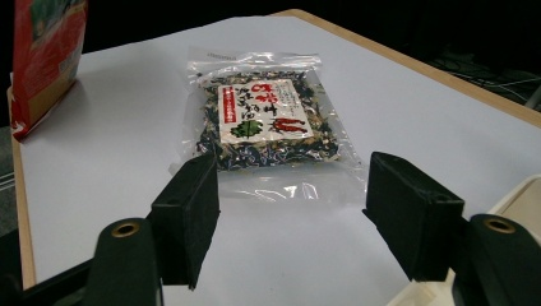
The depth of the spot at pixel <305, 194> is 259 mm.
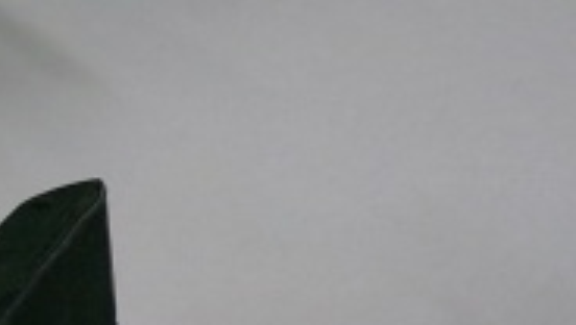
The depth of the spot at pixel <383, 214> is 247 mm.
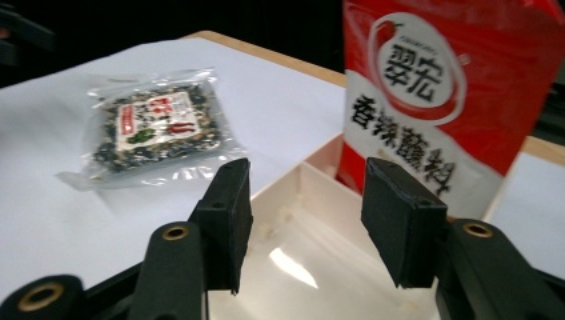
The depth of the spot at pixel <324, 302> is 221 mm.
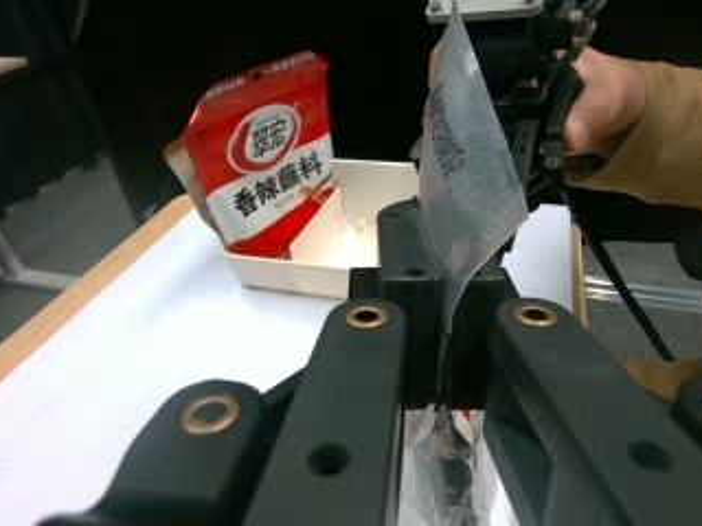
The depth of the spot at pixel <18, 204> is 2292 mm.
